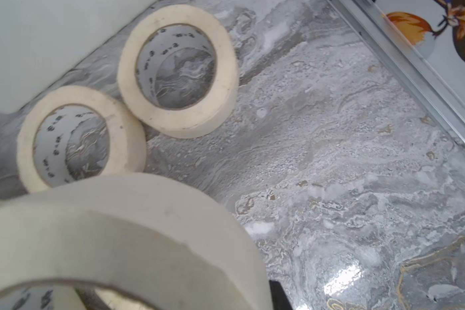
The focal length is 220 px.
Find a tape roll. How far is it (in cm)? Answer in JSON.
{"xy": [179, 27], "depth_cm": 22.5}
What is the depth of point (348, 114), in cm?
23.3
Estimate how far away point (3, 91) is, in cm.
22.9
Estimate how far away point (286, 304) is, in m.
0.079
